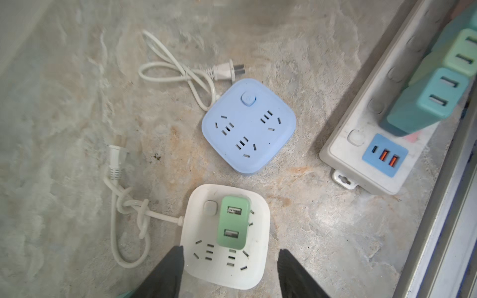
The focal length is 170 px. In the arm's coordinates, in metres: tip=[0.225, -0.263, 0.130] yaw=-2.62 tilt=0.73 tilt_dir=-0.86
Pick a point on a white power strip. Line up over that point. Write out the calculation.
White power strip: pixel (232, 268)
Spot straight below the gripper: (238, 237)
Offset right in the picture ≈ -0.012 m
Offset up in the picture ≈ -0.037 m
Picture right, in the arm's axes = (cos(yaw), sin(yaw)) = (cos(-2.62), sin(-2.62)) = (-0.867, -0.498)
Picture up, in the arm's axes = (-sin(yaw), cos(yaw)) = (0.498, -0.867)
Move = offset right * picture right + offset up * picture up = -0.012 * (-0.867, -0.498) + (-0.037) * (0.498, -0.867) = (-0.008, 0.038) m
Target = tip + move = (0.225, -0.263) + (-0.008, 0.038) = (0.217, -0.225) m
Length of the move = sqrt((-0.008)^2 + 0.038^2) = 0.039 m
Already lined up (within 0.02 m)? 0.039 >= 0.02, so no
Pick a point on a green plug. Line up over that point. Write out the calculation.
Green plug: pixel (232, 228)
Spot straight below the gripper: (238, 237)
Offset right in the picture ≈ -0.004 m
Offset up in the picture ≈ 0.007 m
Picture right, in the arm's axes = (cos(yaw), sin(yaw)) = (cos(-2.62), sin(-2.62)) = (-0.867, -0.498)
Picture up, in the arm's axes = (-sin(yaw), cos(yaw)) = (0.498, -0.867)
Move = offset right * picture right + offset up * picture up = -0.004 * (-0.867, -0.498) + 0.007 * (0.498, -0.867) = (0.007, -0.004) m
Target = tip + move = (0.225, -0.263) + (0.007, -0.004) = (0.232, -0.267) m
Length of the move = sqrt(0.007^2 + (-0.004)^2) = 0.008 m
Already lined up (within 0.02 m)? 0.008 < 0.02, so yes
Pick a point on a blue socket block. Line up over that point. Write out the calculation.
Blue socket block: pixel (385, 154)
Spot straight below the gripper: (238, 237)
Offset right in the picture ≈ 0.153 m
Offset up in the picture ≈ 0.072 m
Picture right, in the arm's axes = (cos(yaw), sin(yaw)) = (cos(-2.62), sin(-2.62)) = (-0.867, -0.498)
Picture up, in the arm's axes = (-sin(yaw), cos(yaw)) = (0.498, -0.867)
Move = offset right * picture right + offset up * picture up = 0.153 * (-0.867, -0.498) + 0.072 * (0.498, -0.867) = (-0.097, -0.139) m
Target = tip + move = (0.225, -0.263) + (-0.097, -0.139) = (0.128, -0.402) m
Length of the move = sqrt((-0.097)^2 + (-0.139)^2) = 0.169 m
Already lined up (within 0.02 m)? 0.169 >= 0.02, so no
